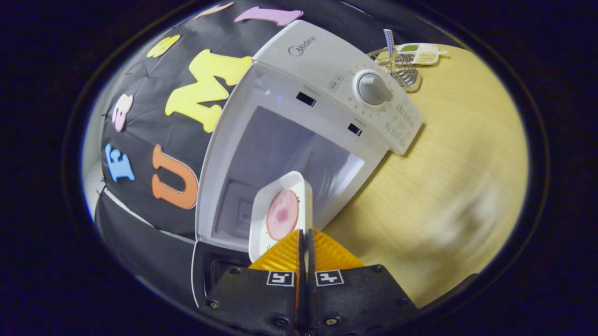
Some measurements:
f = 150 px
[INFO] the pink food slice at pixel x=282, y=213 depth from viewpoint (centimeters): 19.3
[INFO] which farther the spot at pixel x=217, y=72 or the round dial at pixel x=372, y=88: spot at pixel x=217, y=72
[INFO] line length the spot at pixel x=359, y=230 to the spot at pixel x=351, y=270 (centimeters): 18.1
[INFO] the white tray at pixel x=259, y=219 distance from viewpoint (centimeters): 23.3
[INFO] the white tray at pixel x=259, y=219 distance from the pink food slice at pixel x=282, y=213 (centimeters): 6.5
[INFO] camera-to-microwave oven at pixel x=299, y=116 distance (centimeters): 14.5
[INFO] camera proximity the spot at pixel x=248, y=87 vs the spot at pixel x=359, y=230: spot at pixel x=248, y=87
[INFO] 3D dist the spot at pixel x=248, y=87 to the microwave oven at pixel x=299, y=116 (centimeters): 6.3
